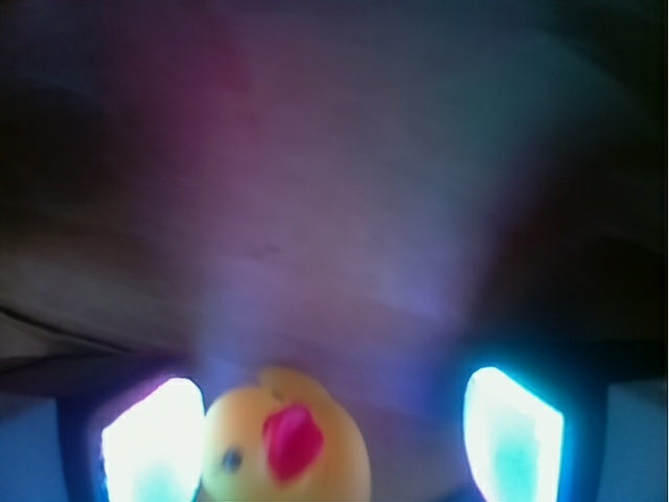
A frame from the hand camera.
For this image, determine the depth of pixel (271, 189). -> ~7.4 cm.
